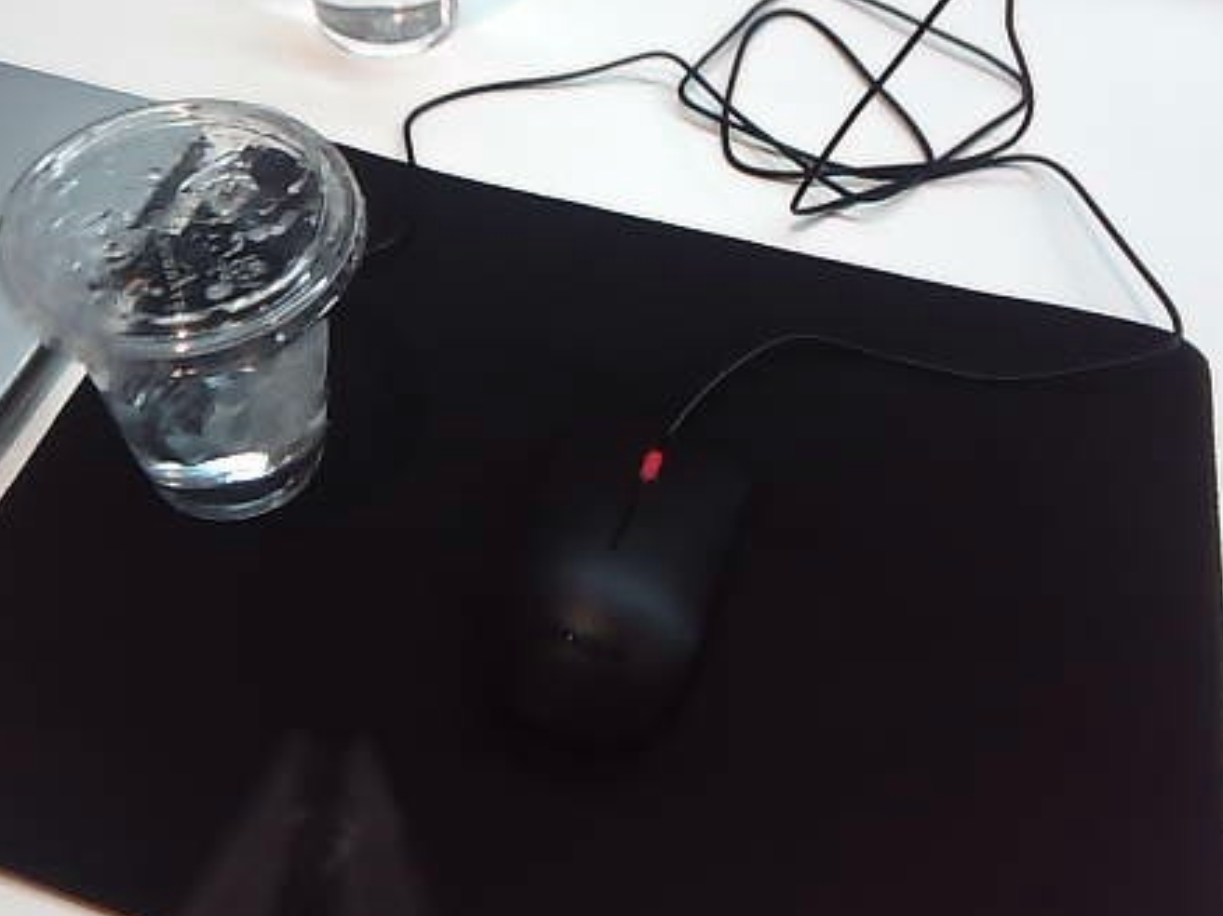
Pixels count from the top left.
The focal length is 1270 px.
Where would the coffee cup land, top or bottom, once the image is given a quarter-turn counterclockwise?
bottom
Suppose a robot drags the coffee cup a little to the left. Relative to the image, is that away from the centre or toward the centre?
away from the centre
